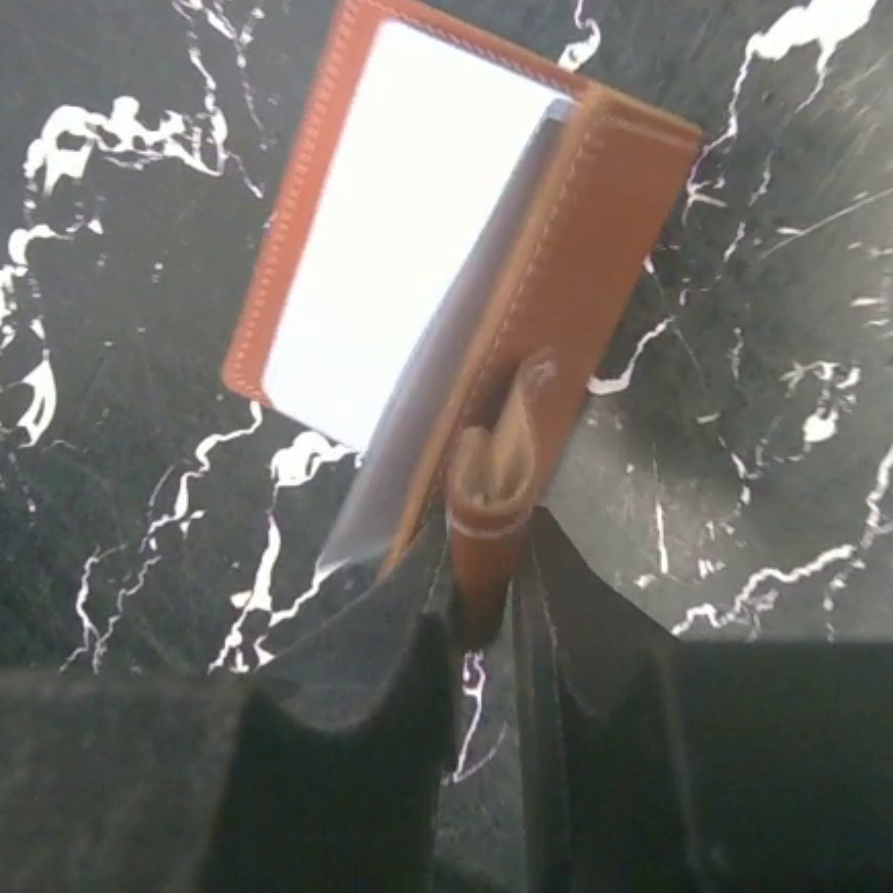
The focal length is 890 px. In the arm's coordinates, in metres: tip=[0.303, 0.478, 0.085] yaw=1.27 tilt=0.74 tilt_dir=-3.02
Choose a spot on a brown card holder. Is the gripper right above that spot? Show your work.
Brown card holder: at (605, 195)
Where the gripper would land: (565, 427)
Offset right in the picture ≈ 0.024 m
Offset up in the picture ≈ 0.052 m
Picture right, in the arm's axes = (cos(yaw), sin(yaw)) = (cos(1.27), sin(1.27)) = (0.296, 0.955)
Picture up, in the arm's axes = (-sin(yaw), cos(yaw)) = (-0.955, 0.296)
Move = offset right × picture right + offset up × picture up = 0.024 × (0.296, 0.955) + 0.052 × (-0.955, 0.296) = (-0.043, 0.038) m
New position = tip + move = (0.303, 0.478) + (-0.043, 0.038) = (0.260, 0.516) m
Length of the move = √((-0.043)² + 0.038²) = 0.057 m
Lined up (within 0.02 m)? 0.057 ≥ 0.02, so no
